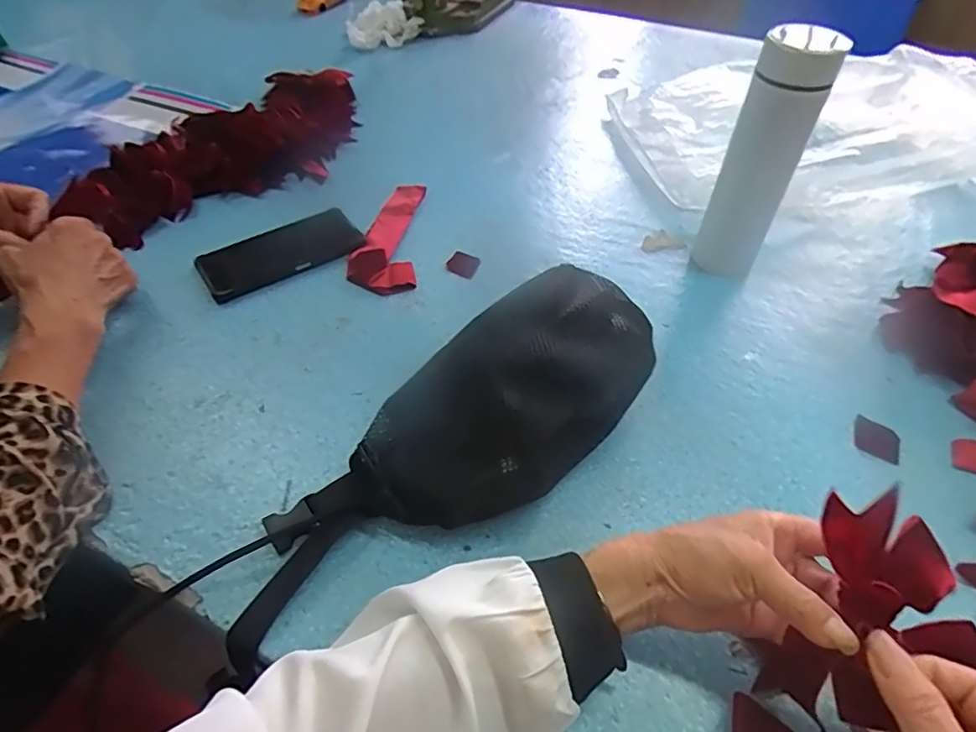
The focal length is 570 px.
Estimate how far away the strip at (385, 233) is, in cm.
63.7
